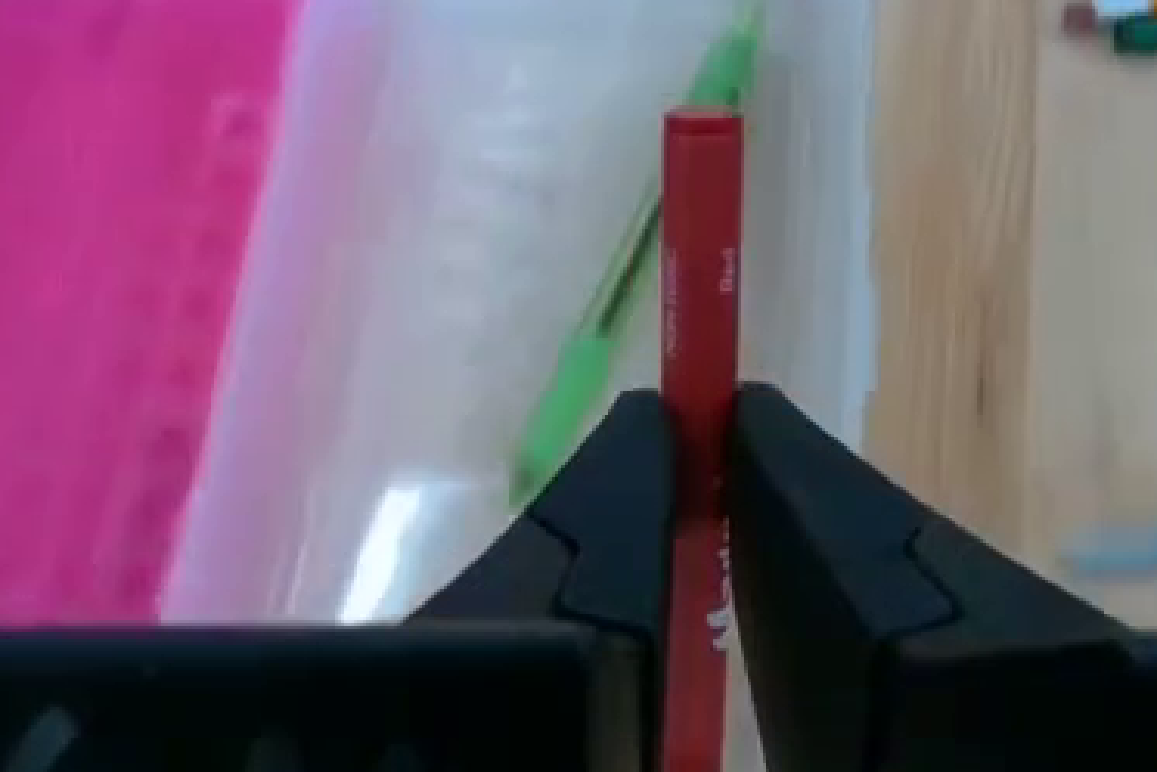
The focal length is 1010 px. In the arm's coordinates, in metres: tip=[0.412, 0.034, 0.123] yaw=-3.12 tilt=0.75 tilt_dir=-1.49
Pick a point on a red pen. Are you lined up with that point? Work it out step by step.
Red pen: pixel (696, 271)
Going straight down, the gripper lands at: (708, 439)
Offset right in the image ≈ -0.002 m
Offset up in the image ≈ 0.010 m
Image right, in the arm's axes = (cos(yaw), sin(yaw)) = (cos(-3.12), sin(-3.12)) = (-1.000, -0.022)
Image up, in the arm's axes = (-sin(yaw), cos(yaw)) = (0.022, -1.000)
Move = offset right × image right + offset up × image up = -0.002 × (-1.000, -0.022) + 0.010 × (0.022, -1.000) = (0.002, -0.010) m
Goal = tip + move = (0.412, 0.034) + (0.002, -0.010) = (0.414, 0.024) m
Length of the move = √(0.002² + (-0.010)²) = 0.010 m
Lined up (within 0.02 m)? 0.010 < 0.02, so yes
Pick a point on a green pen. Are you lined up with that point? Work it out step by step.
Green pen: pixel (618, 302)
Going straight down, the gripper lands at: (708, 439)
Offset right in the image ≈ -0.017 m
Offset up in the image ≈ 0.060 m
Image right, in the arm's axes = (cos(yaw), sin(yaw)) = (cos(-3.12), sin(-3.12)) = (-1.000, -0.022)
Image up, in the arm's axes = (-sin(yaw), cos(yaw)) = (0.022, -1.000)
Move = offset right × image right + offset up × image up = -0.017 × (-1.000, -0.022) + 0.060 × (0.022, -1.000) = (0.018, -0.060) m
Goal = tip + move = (0.412, 0.034) + (0.018, -0.060) = (0.430, -0.026) m
Length of the move = √(0.018² + (-0.060)²) = 0.063 m
Lined up (within 0.02 m)? 0.063 ≥ 0.02, so no
